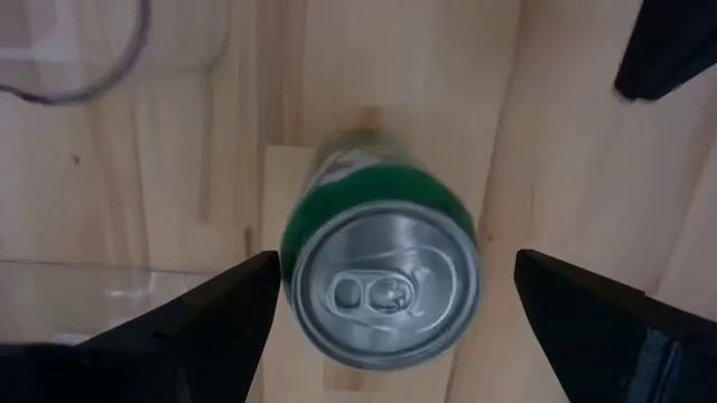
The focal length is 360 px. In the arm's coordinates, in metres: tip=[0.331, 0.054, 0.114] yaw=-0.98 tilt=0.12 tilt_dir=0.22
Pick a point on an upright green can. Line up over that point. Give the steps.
Upright green can: pixel (385, 279)
Going straight down, the gripper lands at: (394, 268)
Gap right in the image ≈ -0.004 m
Gap up in the image ≈ 0.001 m
Image right, in the arm's axes = (cos(yaw), sin(yaw)) = (cos(-0.98), sin(-0.98)) = (0.557, -0.830)
Image up, in the arm's axes = (-sin(yaw), cos(yaw)) = (0.830, 0.557)
Move = gap right × image right + gap up × image up = -0.004 × (0.557, -0.830) + 0.001 × (0.830, 0.557) = (-0.001, 0.004) m
New position = tip + move = (0.331, 0.054) + (-0.001, 0.004) = (0.330, 0.058) m
Length of the move = √((-0.001)² + 0.004²) = 0.004 m
Lined up before moving (within 0.02 m)? 0.004 < 0.02, so yes
